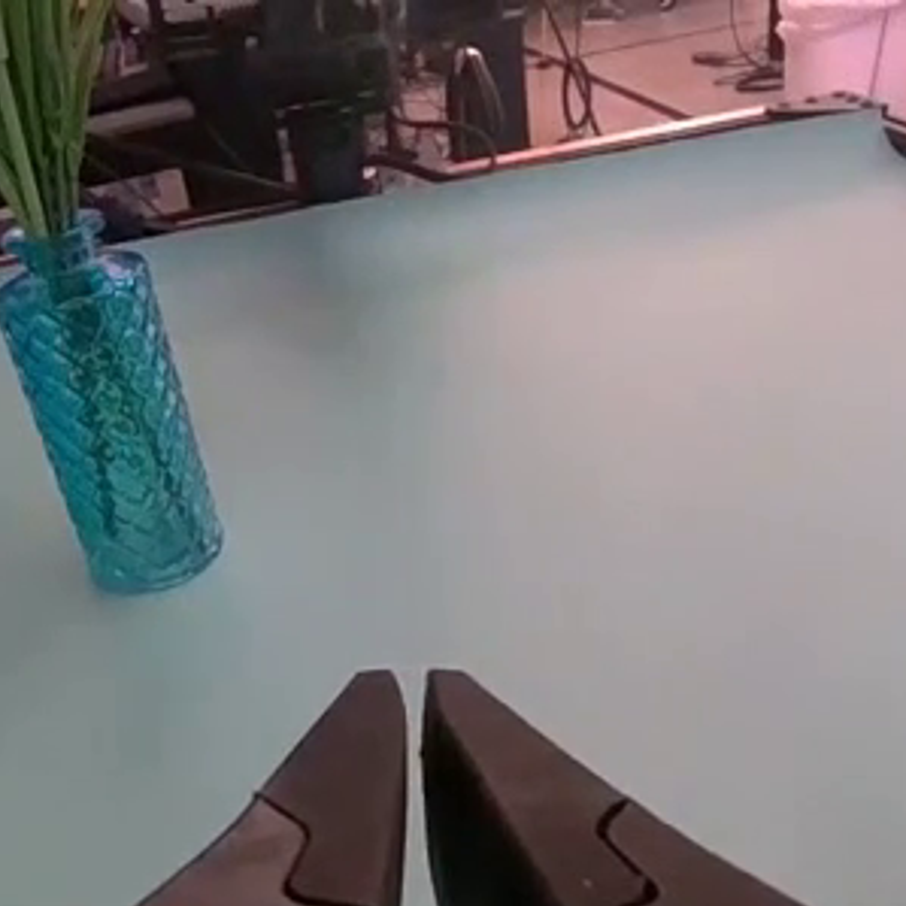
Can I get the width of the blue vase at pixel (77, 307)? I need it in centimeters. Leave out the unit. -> 4.9
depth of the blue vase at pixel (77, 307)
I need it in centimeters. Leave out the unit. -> 31.2
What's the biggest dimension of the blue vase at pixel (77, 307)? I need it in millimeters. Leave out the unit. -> 122
